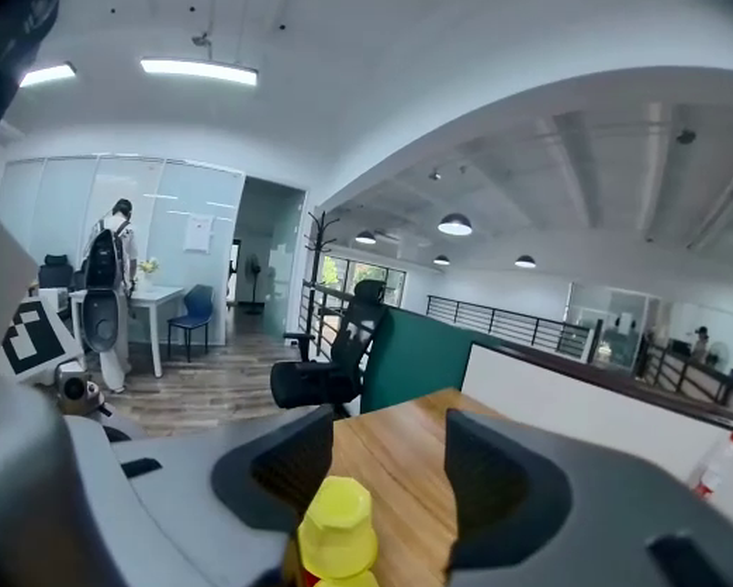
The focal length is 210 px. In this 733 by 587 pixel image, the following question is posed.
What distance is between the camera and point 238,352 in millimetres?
2504

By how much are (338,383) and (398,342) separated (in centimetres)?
47.0

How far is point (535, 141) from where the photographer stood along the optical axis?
206.7 centimetres

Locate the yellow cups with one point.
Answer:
(335, 566)

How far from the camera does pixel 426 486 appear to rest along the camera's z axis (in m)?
0.317

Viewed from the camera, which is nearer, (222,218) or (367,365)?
(367,365)

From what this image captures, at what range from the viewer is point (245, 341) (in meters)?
2.928

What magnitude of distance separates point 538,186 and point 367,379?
4.331m

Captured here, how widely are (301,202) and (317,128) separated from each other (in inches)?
44.83

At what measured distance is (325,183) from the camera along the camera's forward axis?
2.878 m

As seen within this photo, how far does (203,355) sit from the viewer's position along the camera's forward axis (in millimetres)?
2186

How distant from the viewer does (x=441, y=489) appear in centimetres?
30.7

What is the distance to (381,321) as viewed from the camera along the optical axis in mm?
1269

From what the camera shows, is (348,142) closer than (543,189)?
Yes

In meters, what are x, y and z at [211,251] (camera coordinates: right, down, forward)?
(-1.976, -0.556, 2.426)

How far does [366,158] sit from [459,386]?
203.5cm

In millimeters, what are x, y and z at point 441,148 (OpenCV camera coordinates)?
(479, -987, 1239)

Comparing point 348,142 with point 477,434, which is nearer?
point 477,434
